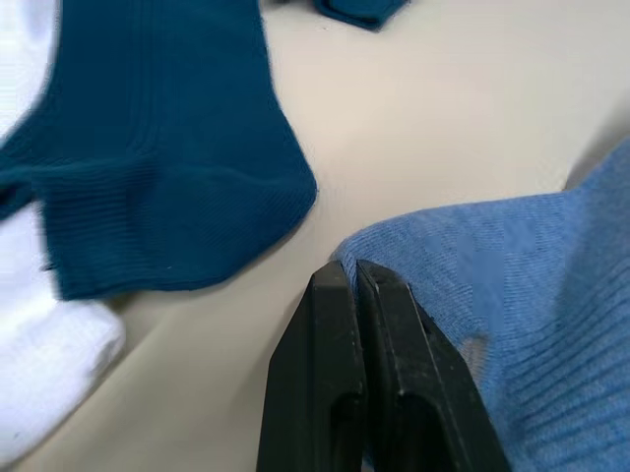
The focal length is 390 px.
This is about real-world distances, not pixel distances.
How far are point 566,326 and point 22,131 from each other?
0.160 metres

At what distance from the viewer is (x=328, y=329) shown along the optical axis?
6.6 cm

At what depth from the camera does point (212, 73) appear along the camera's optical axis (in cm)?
14.6

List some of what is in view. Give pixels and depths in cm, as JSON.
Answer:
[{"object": "light blue sock", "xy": [512, 296], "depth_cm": 10.0}]

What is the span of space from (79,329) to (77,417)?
0.018 meters

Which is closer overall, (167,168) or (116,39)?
(167,168)

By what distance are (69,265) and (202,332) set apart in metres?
0.033

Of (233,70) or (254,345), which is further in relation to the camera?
(233,70)

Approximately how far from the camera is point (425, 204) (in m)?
0.121

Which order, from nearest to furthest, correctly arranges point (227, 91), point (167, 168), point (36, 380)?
point (36, 380) → point (167, 168) → point (227, 91)

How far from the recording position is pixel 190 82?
0.140 meters

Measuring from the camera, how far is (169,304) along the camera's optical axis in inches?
3.88

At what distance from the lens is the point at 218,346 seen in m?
0.094

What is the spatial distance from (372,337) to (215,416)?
0.141ft

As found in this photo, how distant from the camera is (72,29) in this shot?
141 millimetres

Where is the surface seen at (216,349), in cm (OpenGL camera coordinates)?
(-2.3, -2.8, -9.4)

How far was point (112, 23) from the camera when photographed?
0.477ft

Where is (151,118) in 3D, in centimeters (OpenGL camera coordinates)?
(-5.2, 3.7, -12.6)
